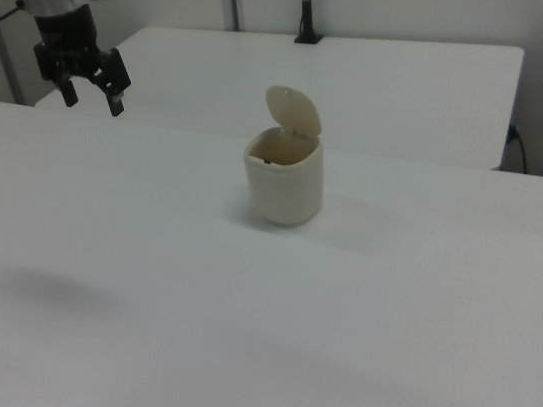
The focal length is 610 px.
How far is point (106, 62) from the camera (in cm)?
83.6
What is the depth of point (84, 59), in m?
0.86
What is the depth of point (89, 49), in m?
0.84
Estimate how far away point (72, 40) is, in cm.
82.5
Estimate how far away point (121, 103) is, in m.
0.90
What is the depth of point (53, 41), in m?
0.83
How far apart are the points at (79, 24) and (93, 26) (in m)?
0.03
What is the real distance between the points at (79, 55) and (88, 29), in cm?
4.3
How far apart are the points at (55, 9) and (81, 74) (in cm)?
11.4
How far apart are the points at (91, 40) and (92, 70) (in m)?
0.04
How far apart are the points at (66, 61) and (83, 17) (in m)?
0.08
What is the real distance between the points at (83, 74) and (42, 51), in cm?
7.9
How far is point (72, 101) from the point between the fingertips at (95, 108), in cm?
4.4
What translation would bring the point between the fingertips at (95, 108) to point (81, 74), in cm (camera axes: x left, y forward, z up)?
1.0, -5.2, 4.4
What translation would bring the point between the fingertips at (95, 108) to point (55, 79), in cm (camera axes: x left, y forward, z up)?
5.6, -1.6, 4.2
